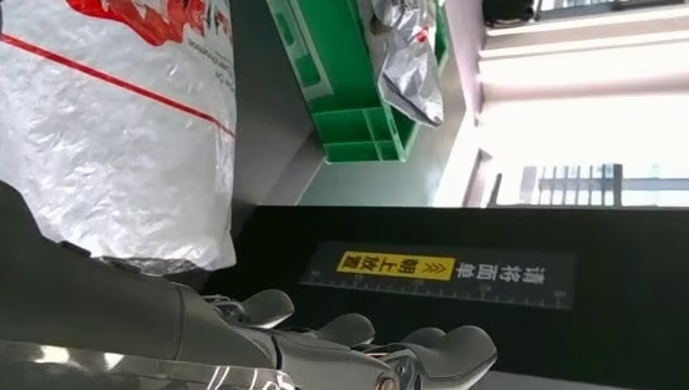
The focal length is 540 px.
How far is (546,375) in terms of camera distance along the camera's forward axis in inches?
12.88

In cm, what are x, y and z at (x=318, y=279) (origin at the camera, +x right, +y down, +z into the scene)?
(-2.1, 6.9, 44.0)

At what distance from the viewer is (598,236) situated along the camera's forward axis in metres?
0.40

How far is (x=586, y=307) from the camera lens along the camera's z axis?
356mm

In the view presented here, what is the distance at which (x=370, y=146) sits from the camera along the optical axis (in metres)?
0.70

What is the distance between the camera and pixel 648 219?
39.8 cm

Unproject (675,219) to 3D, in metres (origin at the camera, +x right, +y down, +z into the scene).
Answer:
(0.246, 0.018, 0.392)

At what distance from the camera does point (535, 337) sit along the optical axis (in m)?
0.35

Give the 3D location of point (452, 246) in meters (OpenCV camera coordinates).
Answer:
(0.087, 0.041, 0.431)

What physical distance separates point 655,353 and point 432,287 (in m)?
0.15

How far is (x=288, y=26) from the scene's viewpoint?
0.62 m

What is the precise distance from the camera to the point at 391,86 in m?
0.62

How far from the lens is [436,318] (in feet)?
1.25
